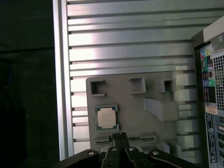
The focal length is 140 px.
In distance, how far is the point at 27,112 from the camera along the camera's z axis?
1189mm

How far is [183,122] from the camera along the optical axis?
352mm

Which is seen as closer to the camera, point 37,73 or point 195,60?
point 195,60

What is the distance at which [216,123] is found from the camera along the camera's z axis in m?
0.328

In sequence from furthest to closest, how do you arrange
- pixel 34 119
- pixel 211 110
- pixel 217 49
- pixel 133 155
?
1. pixel 34 119
2. pixel 211 110
3. pixel 217 49
4. pixel 133 155

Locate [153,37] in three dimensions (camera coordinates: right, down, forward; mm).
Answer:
(110, -126, 360)

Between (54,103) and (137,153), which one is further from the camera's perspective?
(54,103)

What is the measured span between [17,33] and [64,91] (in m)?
1.214

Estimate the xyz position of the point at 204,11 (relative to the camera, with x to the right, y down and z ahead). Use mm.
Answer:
(244, -194, 360)

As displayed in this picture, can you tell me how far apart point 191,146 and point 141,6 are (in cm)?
38.4

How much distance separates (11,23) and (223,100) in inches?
62.06

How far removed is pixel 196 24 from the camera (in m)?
0.359

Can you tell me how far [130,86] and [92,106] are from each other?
0.108m

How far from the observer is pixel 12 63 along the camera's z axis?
3.960 ft

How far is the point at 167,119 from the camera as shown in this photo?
0.685ft

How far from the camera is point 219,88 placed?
28.7cm

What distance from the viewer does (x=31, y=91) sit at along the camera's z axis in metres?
1.198

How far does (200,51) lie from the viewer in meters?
0.338

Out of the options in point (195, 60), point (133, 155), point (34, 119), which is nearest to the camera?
point (133, 155)

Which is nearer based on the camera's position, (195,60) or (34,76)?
(195,60)

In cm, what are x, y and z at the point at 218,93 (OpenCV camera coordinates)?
(22.6, 1.7, 29.0)

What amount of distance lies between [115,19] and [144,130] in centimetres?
29.6

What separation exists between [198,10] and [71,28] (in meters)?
0.336
